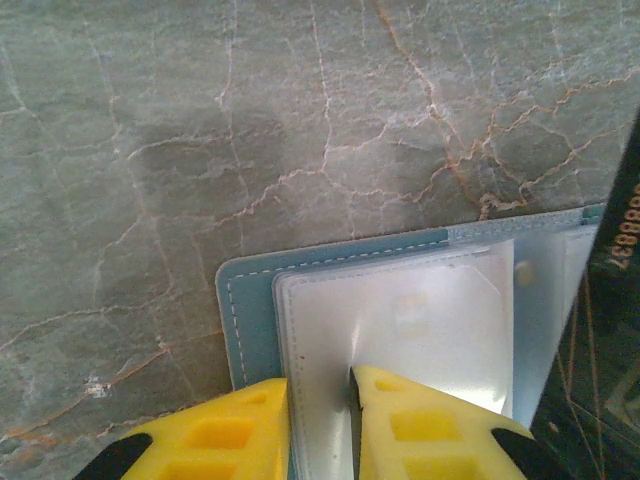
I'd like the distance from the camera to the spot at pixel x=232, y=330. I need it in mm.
94 mm

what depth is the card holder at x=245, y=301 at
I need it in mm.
93 mm

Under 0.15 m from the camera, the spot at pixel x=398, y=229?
yes

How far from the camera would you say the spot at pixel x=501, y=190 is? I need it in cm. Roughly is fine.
10 cm

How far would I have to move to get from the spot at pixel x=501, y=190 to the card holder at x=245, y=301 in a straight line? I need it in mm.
73 mm

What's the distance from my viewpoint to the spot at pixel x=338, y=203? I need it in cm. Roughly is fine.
10 cm

